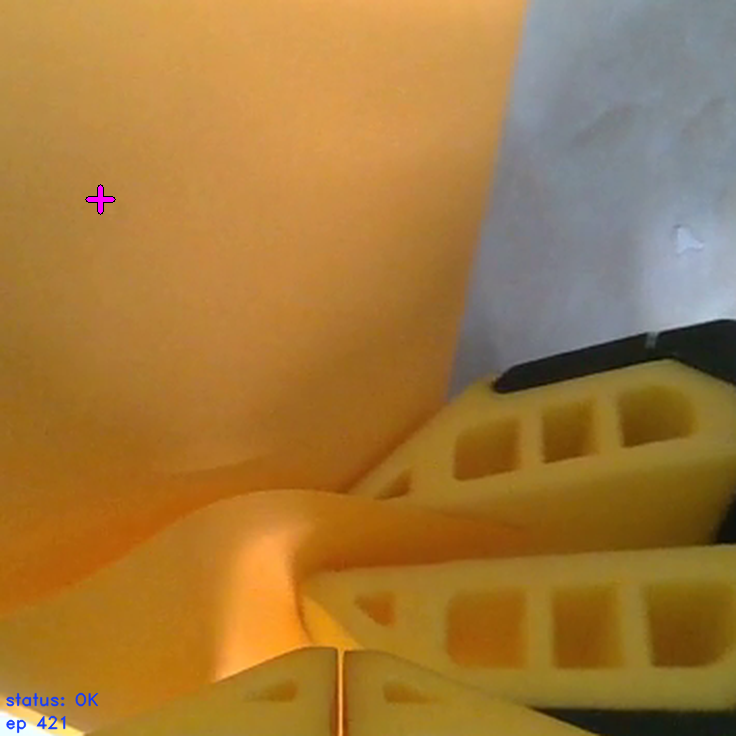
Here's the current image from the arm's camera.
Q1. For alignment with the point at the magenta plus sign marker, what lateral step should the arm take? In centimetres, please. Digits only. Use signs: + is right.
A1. -2.5

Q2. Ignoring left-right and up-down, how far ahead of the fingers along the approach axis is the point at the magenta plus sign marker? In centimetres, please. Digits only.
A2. 1.6

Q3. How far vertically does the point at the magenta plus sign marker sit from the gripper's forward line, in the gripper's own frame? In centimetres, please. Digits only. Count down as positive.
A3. -5.3

